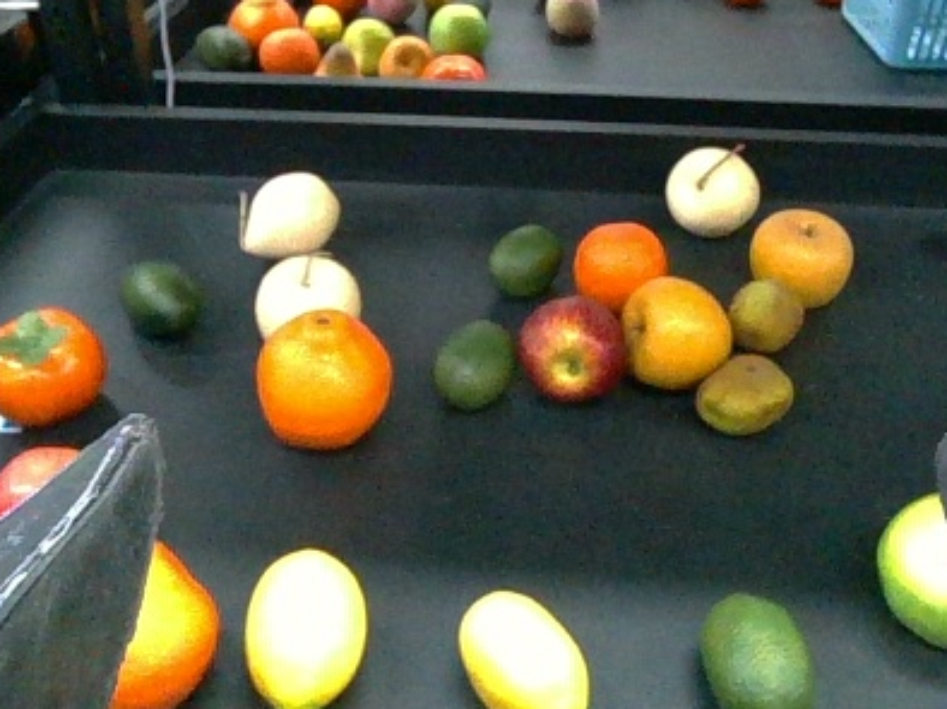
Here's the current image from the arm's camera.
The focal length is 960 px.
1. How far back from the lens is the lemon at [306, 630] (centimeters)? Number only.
51.2
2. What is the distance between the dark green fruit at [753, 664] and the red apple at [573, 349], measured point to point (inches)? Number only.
10.8
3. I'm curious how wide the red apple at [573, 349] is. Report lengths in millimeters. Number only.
82
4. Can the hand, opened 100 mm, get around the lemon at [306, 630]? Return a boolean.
true
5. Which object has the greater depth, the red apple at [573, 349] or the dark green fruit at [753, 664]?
red apple
